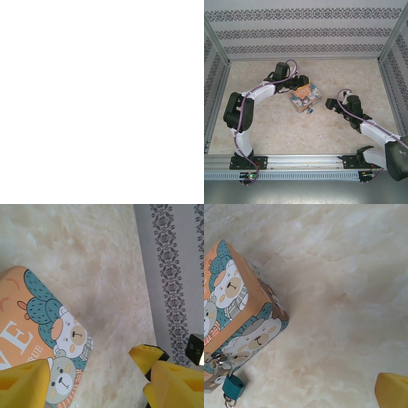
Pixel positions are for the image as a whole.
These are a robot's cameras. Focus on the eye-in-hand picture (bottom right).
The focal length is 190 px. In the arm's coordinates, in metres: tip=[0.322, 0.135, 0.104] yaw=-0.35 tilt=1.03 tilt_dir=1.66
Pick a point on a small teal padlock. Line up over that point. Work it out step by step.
Small teal padlock: at (233, 386)
Spot straight below the gripper: (345, 388)
Gap right in the picture ≈ -0.122 m
Gap up in the picture ≈ 0.005 m
Picture right, in the arm's axes = (cos(yaw), sin(yaw)) = (cos(-0.35), sin(-0.35)) = (0.939, -0.343)
Picture up, in the arm's axes = (-sin(yaw), cos(yaw)) = (0.343, 0.939)
Move = gap right * picture right + gap up * picture up = -0.122 * (0.939, -0.343) + 0.005 * (0.343, 0.939) = (-0.113, 0.047) m
Target = tip + move = (0.322, 0.135) + (-0.113, 0.047) = (0.209, 0.182) m
Distance to move = sqrt((-0.113)^2 + 0.047^2) = 0.122 m
Lined up already (within 0.02 m)? 0.122 >= 0.02, so no
